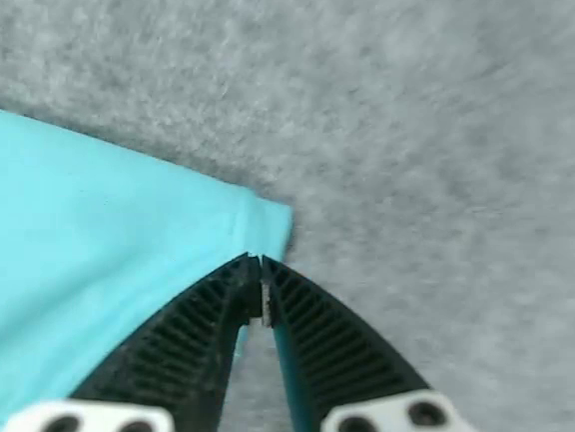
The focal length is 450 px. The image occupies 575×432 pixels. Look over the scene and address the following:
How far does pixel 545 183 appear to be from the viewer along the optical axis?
0.753ft

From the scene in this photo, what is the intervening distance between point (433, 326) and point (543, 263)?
0.227 ft

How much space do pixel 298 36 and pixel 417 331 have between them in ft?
0.492

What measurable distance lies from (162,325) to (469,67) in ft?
0.584

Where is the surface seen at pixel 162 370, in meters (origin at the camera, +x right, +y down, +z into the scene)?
(-0.024, 0.030, 0.089)

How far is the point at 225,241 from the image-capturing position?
188 mm

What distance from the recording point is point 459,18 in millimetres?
200

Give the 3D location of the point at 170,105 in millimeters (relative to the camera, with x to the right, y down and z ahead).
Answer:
(-46, -43, 178)

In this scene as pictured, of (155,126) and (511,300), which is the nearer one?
(155,126)

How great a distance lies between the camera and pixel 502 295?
0.775 ft

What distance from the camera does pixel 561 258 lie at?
24.1cm

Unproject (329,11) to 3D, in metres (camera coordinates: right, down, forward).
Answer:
(0.017, -0.084, 0.186)

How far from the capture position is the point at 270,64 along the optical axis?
0.604 ft

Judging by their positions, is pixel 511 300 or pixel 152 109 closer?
pixel 152 109

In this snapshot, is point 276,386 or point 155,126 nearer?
point 155,126

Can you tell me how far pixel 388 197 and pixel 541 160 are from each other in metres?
0.084

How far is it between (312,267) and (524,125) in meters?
0.124

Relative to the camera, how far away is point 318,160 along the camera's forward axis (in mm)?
197

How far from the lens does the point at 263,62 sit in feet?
0.601

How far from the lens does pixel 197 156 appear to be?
18.4 centimetres

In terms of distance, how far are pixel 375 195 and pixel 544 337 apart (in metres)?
0.131
